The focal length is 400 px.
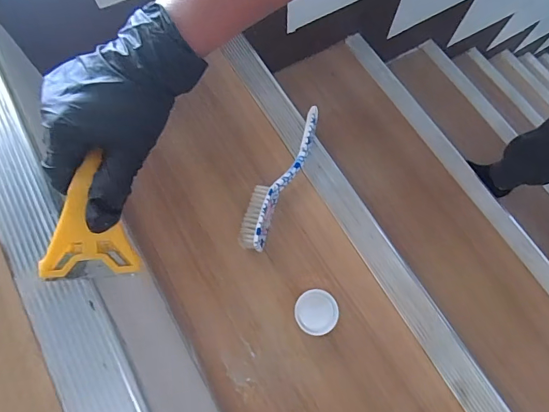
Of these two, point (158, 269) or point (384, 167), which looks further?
point (384, 167)

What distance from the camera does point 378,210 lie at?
0.74m

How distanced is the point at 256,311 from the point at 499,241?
1.611 ft

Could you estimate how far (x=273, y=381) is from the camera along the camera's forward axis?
0.45 metres

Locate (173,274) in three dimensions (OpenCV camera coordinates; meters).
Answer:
(-0.120, 0.079, 0.479)

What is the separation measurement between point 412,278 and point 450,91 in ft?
2.61

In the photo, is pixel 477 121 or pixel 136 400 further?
pixel 477 121

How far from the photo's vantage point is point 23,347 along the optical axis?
0.27m

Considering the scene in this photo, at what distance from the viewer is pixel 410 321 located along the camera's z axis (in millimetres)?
476

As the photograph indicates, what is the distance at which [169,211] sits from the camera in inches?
19.53

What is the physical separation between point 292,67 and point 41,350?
0.66 meters

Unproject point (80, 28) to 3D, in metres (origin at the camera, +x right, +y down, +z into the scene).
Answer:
(-0.245, -0.225, 0.493)

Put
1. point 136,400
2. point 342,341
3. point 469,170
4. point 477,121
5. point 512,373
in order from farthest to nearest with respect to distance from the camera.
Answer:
1. point 477,121
2. point 469,170
3. point 512,373
4. point 342,341
5. point 136,400

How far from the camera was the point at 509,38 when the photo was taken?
1.39m

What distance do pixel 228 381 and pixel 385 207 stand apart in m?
0.43

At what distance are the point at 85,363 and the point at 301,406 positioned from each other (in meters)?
0.26

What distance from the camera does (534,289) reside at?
689 millimetres

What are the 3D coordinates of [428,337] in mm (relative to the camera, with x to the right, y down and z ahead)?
(179, 151, 469)

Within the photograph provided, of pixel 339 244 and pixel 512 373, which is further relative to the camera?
pixel 512 373

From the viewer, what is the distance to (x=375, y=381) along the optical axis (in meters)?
0.45

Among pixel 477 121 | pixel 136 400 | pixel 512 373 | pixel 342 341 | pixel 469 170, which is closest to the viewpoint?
pixel 136 400

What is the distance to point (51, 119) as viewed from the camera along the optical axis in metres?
0.25

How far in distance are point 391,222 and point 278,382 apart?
390 mm
